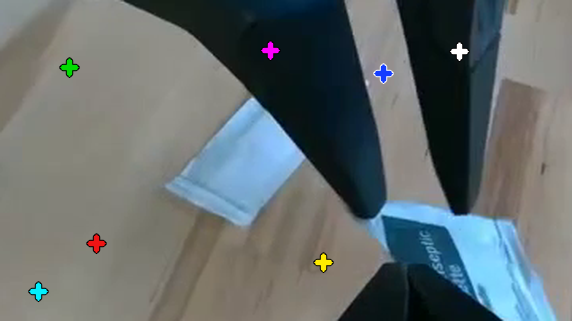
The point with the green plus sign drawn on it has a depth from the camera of 0.23 metres.
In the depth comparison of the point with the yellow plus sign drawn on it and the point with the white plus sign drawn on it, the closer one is the point with the white plus sign drawn on it.
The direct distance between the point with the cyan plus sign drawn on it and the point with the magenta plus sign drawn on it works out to 0.13 metres.
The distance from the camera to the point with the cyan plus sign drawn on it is 0.18 metres.
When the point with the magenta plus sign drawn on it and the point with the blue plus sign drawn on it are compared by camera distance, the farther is the point with the blue plus sign drawn on it.
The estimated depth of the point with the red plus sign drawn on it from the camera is 0.19 metres.
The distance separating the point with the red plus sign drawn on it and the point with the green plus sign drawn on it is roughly 0.08 metres.
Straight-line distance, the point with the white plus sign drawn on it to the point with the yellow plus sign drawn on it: 0.11 metres.
